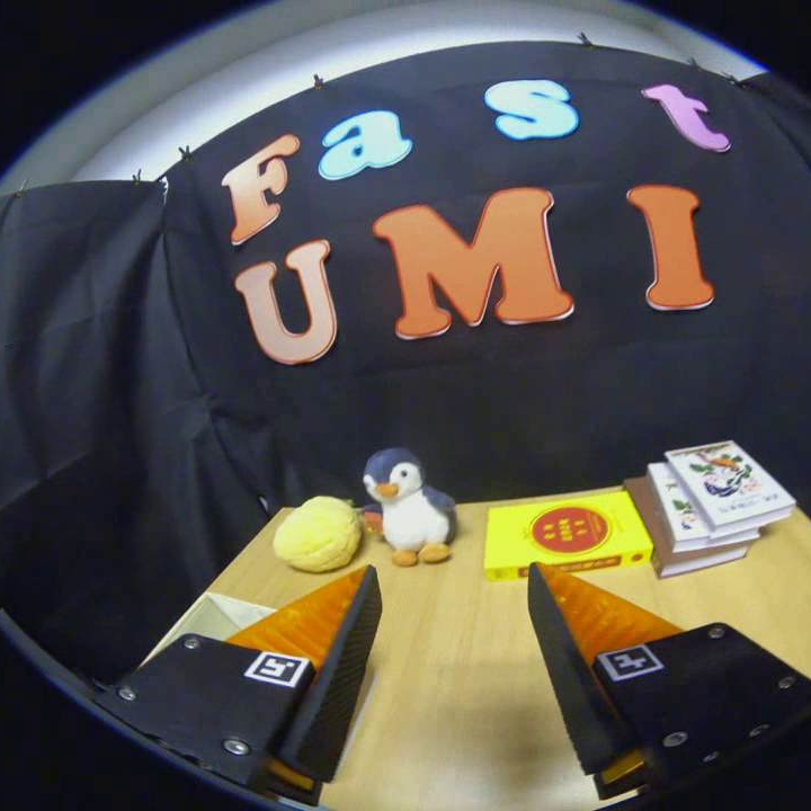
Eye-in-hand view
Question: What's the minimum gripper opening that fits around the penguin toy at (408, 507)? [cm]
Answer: Around 11.6 centimetres.

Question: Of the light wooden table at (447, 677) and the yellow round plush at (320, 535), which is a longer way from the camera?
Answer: The yellow round plush.

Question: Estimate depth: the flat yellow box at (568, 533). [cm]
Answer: Around 52.4 centimetres.

